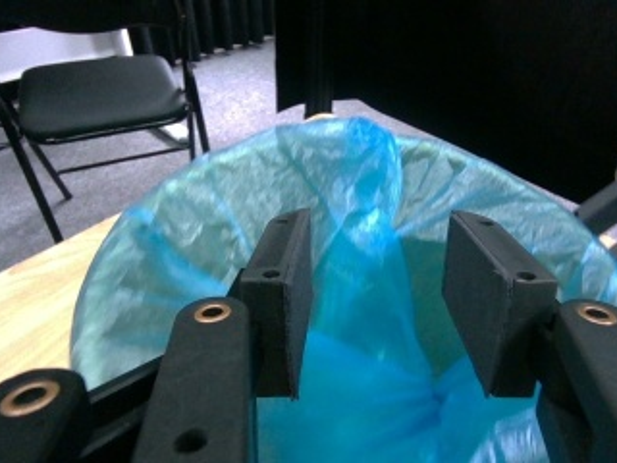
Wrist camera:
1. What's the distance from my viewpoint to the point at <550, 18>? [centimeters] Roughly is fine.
102 centimeters.
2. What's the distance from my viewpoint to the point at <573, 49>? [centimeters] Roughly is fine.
101 centimeters.
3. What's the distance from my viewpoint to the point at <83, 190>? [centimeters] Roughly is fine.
151 centimeters.
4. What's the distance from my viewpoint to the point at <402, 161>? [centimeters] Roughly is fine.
23 centimeters.
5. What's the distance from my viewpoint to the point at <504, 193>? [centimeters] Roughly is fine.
21 centimeters.
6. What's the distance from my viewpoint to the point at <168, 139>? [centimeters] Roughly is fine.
174 centimeters.
